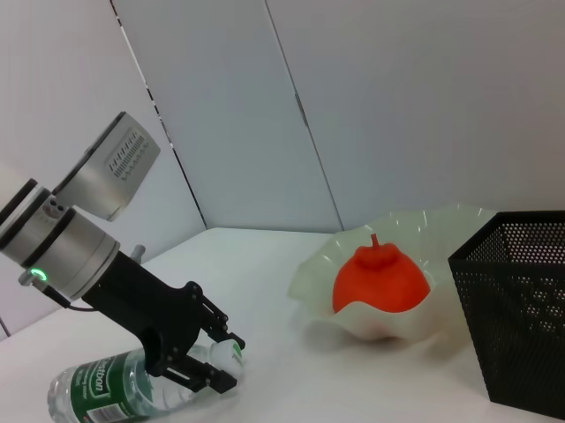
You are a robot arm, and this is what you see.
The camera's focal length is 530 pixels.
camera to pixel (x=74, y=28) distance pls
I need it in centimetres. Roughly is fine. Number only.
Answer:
94
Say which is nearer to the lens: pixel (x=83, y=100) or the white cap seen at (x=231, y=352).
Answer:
white cap seen at (x=231, y=352)
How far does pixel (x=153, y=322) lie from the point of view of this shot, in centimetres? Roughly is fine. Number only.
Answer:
42
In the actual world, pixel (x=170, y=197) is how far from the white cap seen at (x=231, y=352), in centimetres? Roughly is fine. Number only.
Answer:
64
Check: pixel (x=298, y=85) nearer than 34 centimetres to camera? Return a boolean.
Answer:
False
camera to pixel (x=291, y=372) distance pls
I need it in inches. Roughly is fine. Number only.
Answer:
19
